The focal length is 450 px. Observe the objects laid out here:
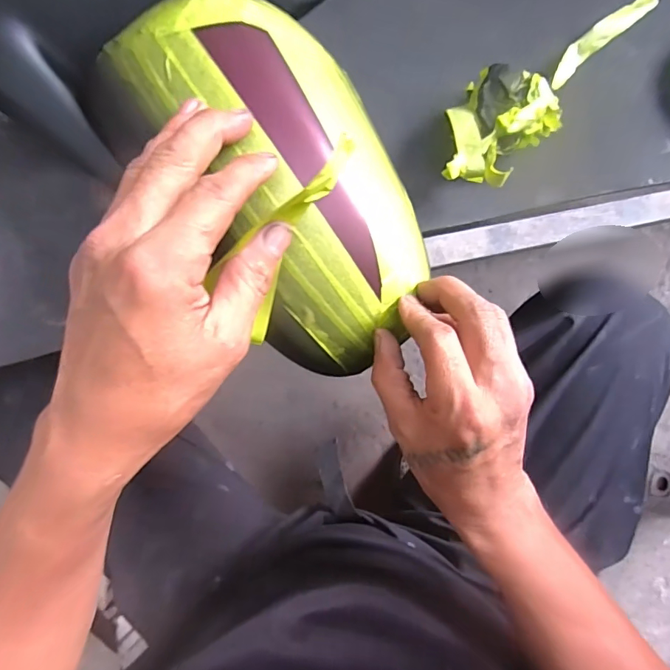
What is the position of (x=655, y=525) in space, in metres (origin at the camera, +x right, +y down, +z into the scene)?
(0.571, 0.338, 0.774)

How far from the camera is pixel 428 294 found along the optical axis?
0.276 meters

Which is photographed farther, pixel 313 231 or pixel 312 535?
pixel 312 535

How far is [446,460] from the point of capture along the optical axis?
0.799 ft

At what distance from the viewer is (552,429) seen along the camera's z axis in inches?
15.54

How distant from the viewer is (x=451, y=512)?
0.267 metres

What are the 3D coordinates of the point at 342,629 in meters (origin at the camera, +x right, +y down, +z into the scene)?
(0.005, 0.191, 0.293)

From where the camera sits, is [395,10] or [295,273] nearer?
[295,273]

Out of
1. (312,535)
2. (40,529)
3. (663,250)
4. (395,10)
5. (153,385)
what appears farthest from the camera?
(663,250)

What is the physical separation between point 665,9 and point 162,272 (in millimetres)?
480

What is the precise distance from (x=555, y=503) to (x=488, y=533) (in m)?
0.161

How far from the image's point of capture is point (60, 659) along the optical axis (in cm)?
27.0

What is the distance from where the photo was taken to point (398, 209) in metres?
0.288

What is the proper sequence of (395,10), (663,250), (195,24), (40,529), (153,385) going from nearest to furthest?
(153,385) → (40,529) → (195,24) → (395,10) → (663,250)

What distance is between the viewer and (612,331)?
0.384 m

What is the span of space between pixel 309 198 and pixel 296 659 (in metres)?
0.266

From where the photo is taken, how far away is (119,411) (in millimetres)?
197

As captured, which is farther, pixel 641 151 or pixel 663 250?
pixel 663 250

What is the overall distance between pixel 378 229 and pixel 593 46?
291 mm

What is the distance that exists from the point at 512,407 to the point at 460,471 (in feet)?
0.150

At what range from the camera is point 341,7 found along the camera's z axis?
0.366 meters

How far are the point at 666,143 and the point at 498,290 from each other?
343mm

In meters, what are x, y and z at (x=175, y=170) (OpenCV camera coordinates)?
(-0.070, -0.072, 0.202)
